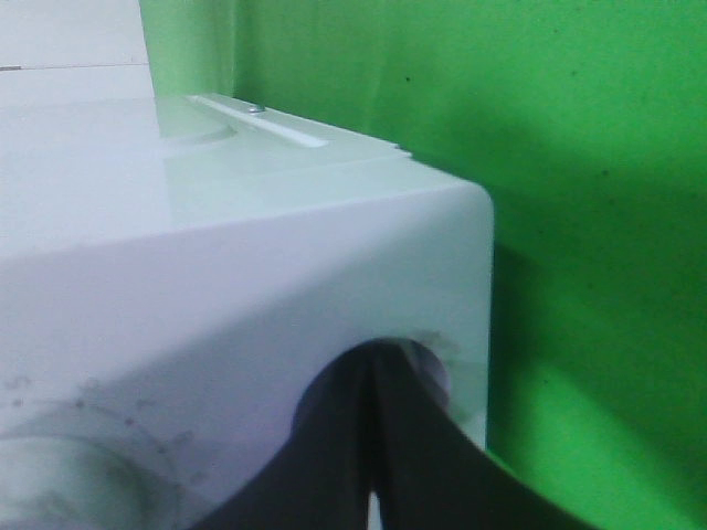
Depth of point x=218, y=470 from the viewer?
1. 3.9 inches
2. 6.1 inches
1
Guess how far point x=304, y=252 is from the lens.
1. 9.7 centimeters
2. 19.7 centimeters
1
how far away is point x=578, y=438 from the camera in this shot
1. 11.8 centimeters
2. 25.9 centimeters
1
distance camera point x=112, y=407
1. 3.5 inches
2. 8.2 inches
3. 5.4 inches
1
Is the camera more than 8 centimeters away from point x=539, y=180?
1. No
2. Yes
2
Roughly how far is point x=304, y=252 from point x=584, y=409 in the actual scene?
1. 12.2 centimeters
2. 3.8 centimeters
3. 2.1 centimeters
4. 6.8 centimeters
4
